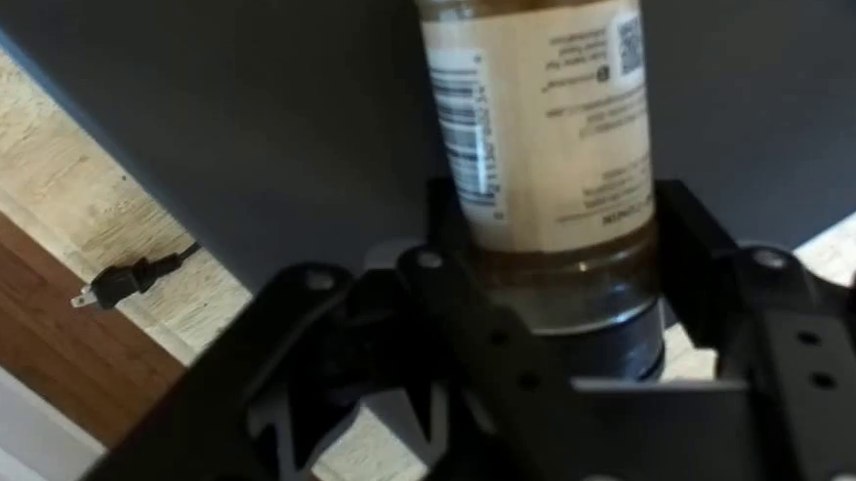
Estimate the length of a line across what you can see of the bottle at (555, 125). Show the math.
Actual size ≈ 4.1 cm
Endpoints: (441, 133), (647, 119)
Apparent size = √((647 - 441)² + (133 - 119)²) = 206 px
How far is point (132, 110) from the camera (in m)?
0.178
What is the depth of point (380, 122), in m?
0.182
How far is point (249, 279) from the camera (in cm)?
19.8
